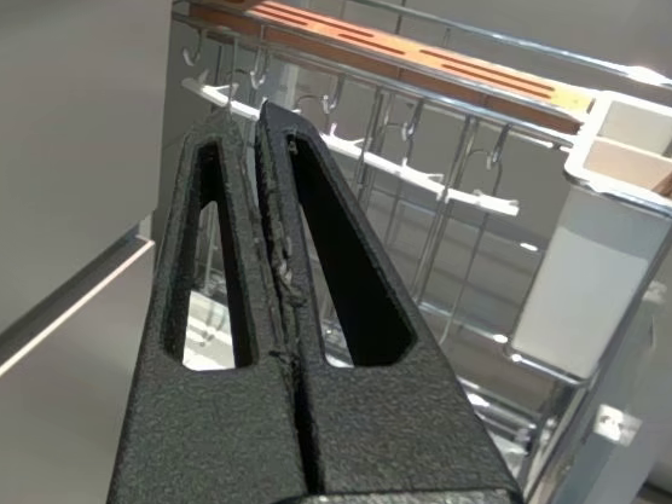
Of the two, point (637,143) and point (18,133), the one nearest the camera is point (18,133).
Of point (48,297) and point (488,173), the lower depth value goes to point (48,297).
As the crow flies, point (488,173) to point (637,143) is 11 centimeters.
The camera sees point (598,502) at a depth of 60 centimeters.
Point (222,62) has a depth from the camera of 69 centimeters.
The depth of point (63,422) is 60 centimeters.
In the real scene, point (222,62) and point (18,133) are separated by 29 centimeters, point to point.
